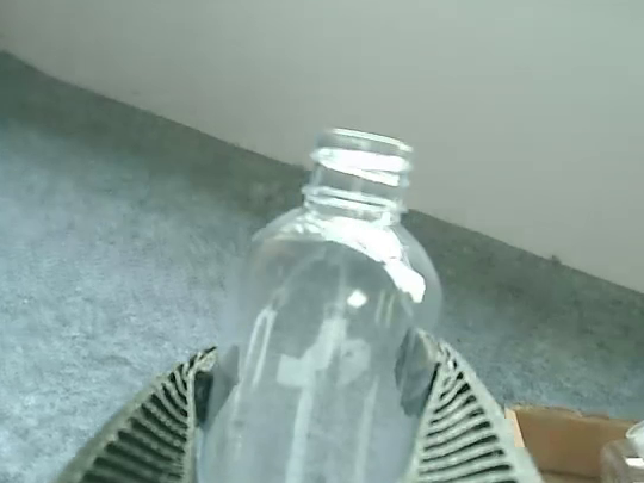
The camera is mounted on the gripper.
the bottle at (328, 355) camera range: 4.9 inches.
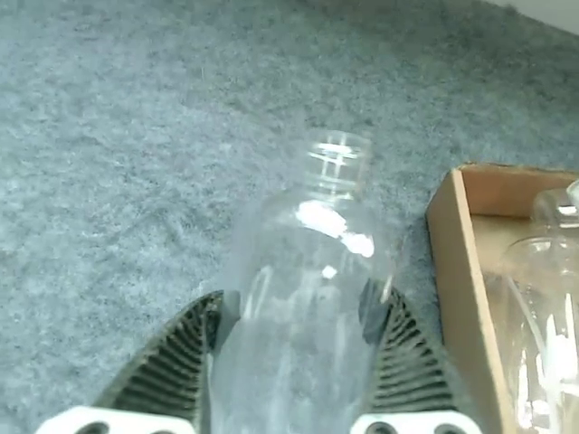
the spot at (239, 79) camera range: 11.0 inches.
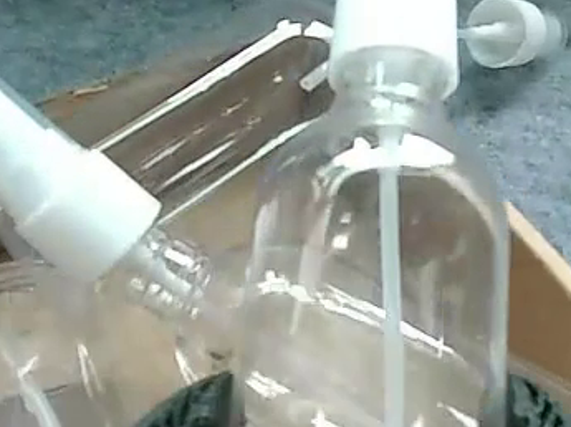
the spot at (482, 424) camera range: 4.0 inches.
